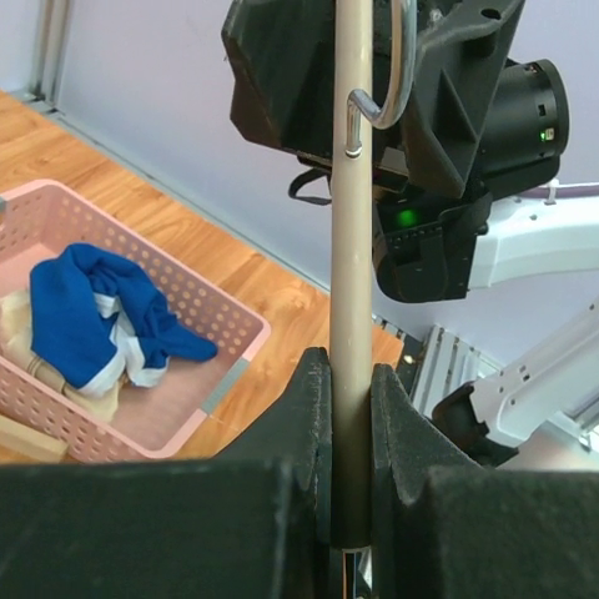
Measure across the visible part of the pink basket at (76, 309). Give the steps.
Physical span ≈ 22.1 cm
Edge pixels: (7, 413), (130, 230)
Span in pixels = √((130 - 7)² + (413 - 230)²) = 220 px
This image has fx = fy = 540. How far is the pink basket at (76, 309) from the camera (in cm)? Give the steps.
Depth = focal length · physical span / span in pixels = 540 · 22.1 / 220 = 54.2 cm
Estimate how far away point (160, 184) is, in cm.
85.5
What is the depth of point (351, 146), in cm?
13.3
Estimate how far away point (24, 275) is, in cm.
57.1
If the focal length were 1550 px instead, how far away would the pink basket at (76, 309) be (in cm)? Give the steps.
Depth = focal length · physical span / span in pixels = 1550 · 22.1 / 220 = 155.7 cm
